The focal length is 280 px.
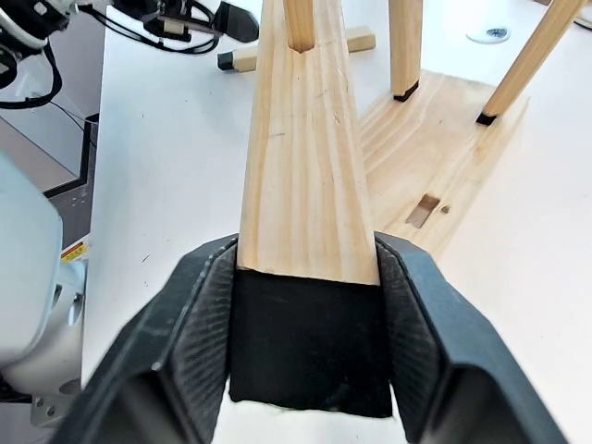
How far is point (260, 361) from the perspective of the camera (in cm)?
7.4

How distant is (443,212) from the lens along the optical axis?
0.242 metres

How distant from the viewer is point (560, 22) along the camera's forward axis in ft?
0.648

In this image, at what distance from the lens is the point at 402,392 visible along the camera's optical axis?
0.211 feet

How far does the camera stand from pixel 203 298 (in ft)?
0.200

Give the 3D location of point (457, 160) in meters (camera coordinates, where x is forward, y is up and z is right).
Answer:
(0.266, 0.064, 0.145)

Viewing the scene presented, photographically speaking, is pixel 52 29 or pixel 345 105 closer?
pixel 345 105

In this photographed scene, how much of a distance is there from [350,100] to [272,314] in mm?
86

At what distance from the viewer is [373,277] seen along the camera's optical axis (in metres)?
0.079

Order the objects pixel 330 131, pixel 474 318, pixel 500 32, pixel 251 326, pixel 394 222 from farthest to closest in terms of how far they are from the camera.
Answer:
pixel 500 32 > pixel 394 222 > pixel 330 131 > pixel 251 326 > pixel 474 318

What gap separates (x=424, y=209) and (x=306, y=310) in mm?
198

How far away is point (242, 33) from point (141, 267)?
26.6 centimetres

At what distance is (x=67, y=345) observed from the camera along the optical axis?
0.250 metres

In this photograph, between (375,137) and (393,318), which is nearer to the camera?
(393,318)

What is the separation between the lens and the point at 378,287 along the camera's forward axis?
0.254 feet

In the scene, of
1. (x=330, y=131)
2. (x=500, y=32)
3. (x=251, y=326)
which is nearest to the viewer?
(x=251, y=326)

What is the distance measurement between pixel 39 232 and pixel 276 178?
0.823 feet

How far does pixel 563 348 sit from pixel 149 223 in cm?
36.8

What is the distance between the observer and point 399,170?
0.266 meters

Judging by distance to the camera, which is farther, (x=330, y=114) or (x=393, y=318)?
(x=330, y=114)

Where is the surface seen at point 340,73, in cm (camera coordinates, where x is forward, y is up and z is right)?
(11.6, 6.4, 1.5)

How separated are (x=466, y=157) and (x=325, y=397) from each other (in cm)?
26.8

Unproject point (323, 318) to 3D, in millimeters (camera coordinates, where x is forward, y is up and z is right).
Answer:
(76, -24, 5)
